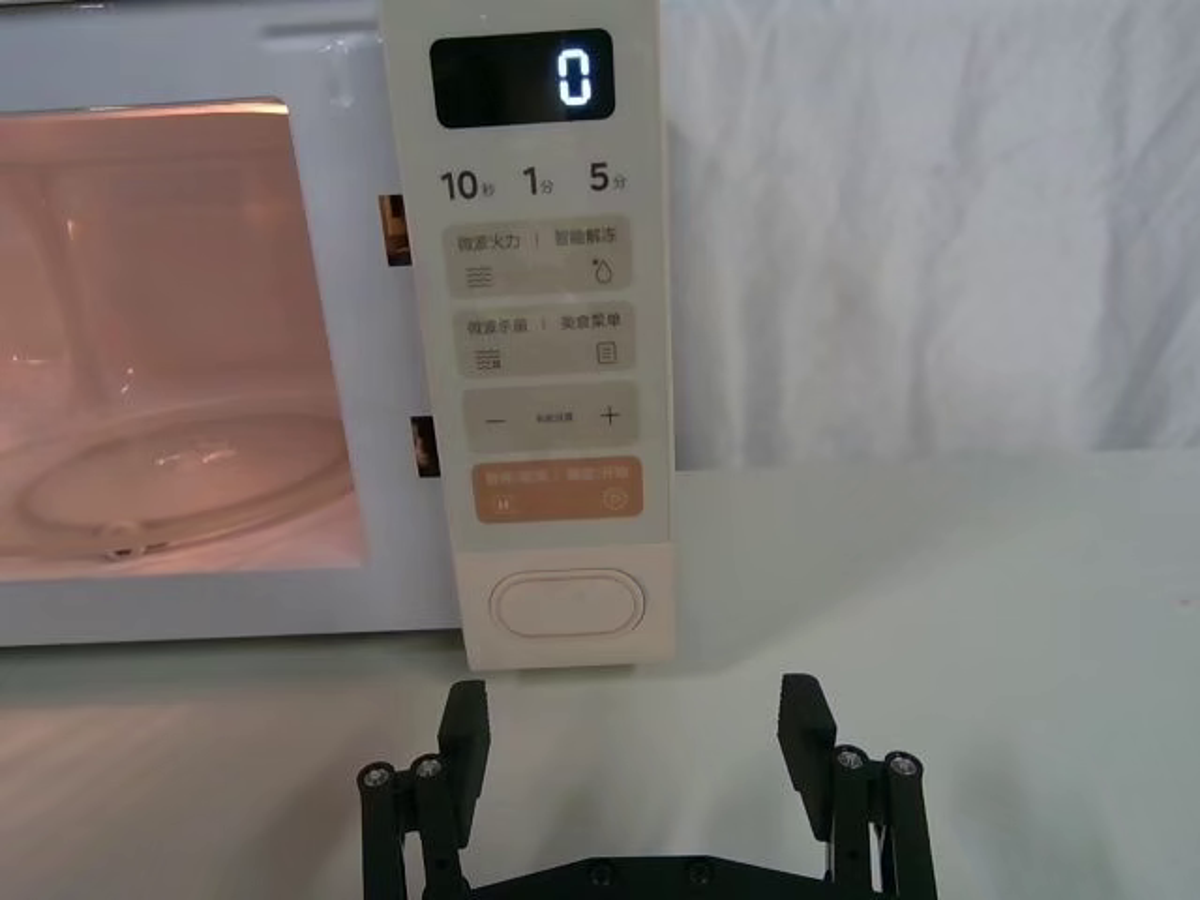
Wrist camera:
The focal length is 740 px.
Q: Please compare the button near (585, 600) and the display near (548, 75) and say which is nearer to the camera.
A: the display
Q: How long is the button near (585, 600), as best you can tell?
A: 5.6 cm
